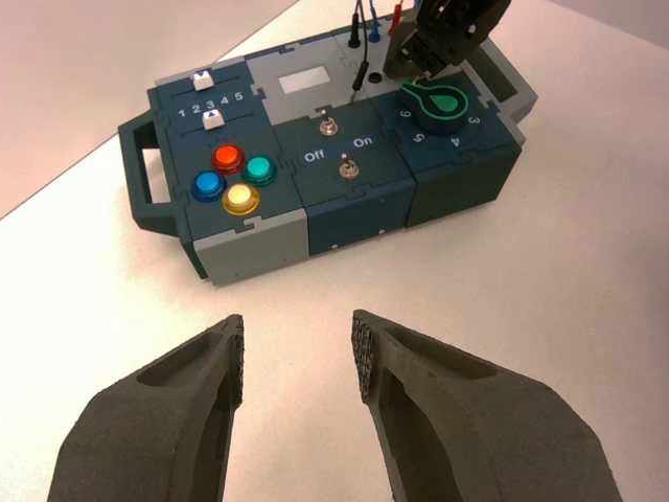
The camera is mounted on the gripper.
Judging by the image, how wide do you think the knob near (437, 104) is? A rough figure will do. Tell me briefly.

For the knob near (437, 104), the width is 50 mm.

Can you tell how far the knob near (437, 104) is from the camera? A rough figure will do. Tell me briefly.

From the viewpoint of this photo, the knob near (437, 104) is 399 mm away.

